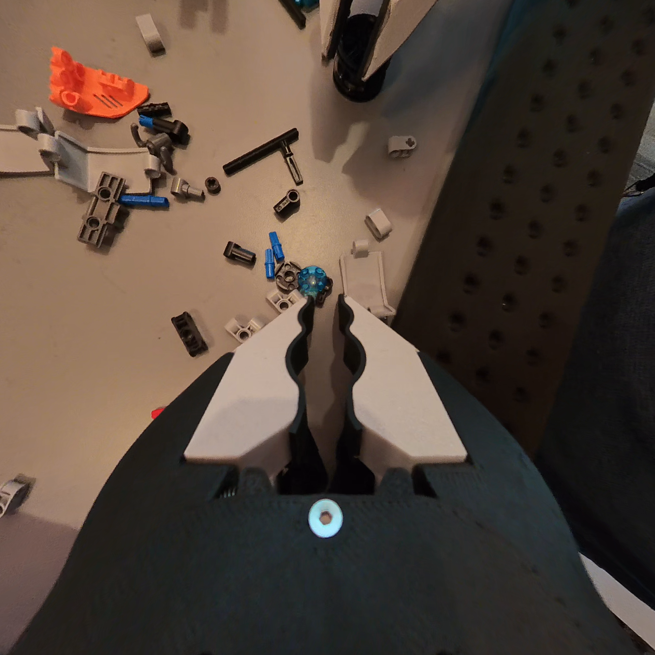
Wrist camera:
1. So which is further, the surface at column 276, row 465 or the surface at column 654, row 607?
the surface at column 654, row 607
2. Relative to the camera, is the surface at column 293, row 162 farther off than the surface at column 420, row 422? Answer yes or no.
yes
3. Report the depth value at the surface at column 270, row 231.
0.155 metres
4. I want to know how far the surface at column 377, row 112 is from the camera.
0.163 metres
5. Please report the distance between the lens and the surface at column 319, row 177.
0.159 metres
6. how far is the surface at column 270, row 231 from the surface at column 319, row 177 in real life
0.043 metres
